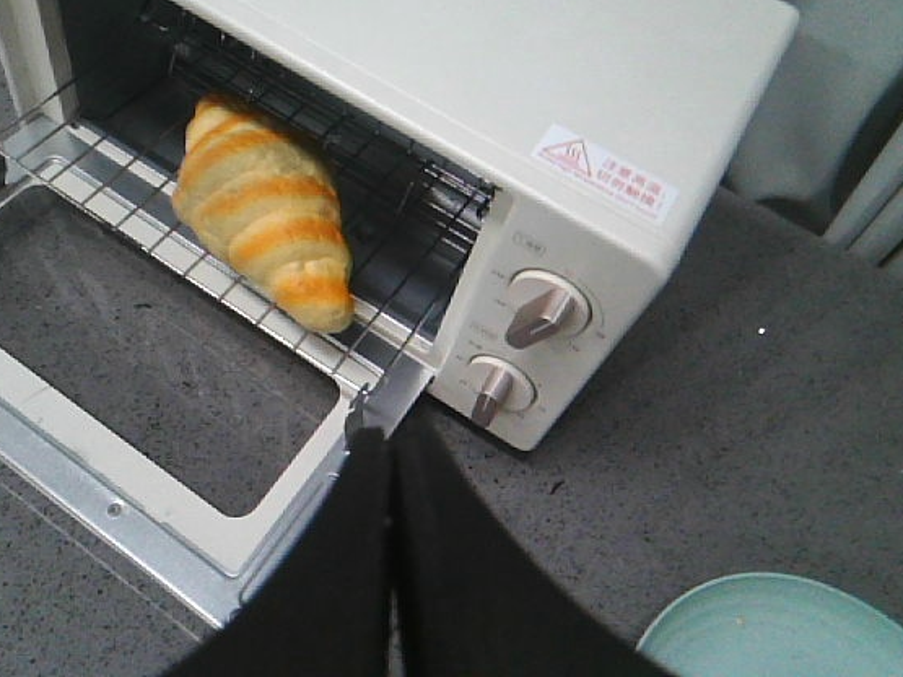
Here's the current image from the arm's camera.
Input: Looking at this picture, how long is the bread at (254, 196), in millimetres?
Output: 111 millimetres
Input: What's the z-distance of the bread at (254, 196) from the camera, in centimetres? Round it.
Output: 38 centimetres
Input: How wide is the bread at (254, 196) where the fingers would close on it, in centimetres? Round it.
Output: 7 centimetres
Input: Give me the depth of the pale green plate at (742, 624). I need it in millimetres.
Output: 415 millimetres
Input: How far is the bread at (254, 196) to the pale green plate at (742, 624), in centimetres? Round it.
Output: 33 centimetres
